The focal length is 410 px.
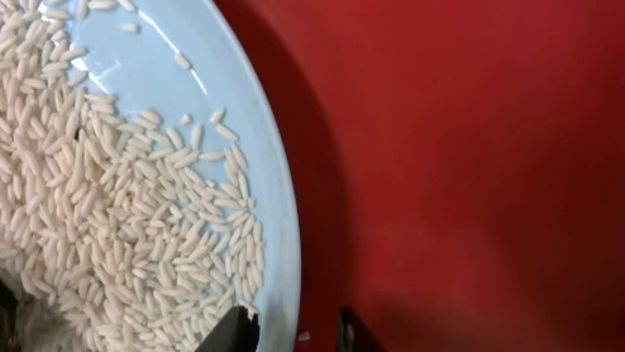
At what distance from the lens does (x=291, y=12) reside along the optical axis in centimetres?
10.4

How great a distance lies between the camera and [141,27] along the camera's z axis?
0.331 feet

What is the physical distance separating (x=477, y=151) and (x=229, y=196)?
0.210ft

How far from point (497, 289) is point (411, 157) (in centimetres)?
4.2

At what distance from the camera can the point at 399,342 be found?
0.368 ft

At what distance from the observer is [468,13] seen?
0.10 meters

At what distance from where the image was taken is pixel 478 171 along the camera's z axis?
10.6 cm

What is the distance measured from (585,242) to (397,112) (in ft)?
0.19

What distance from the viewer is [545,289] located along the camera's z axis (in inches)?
4.29

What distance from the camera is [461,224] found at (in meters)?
0.11

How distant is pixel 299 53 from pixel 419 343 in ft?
0.28

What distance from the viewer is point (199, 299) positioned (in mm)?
105

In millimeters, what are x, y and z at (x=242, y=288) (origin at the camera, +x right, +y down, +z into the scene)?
(-18, 29, 104)

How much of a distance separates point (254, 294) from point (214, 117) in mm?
46

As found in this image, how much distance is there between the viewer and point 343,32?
0.10 meters

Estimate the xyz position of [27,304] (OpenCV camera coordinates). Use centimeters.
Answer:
(-7.8, 3.5, 10.7)

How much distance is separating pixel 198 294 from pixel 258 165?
37 mm

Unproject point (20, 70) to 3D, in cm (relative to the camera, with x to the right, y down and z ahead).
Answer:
(-7.3, -2.7, 10.0)
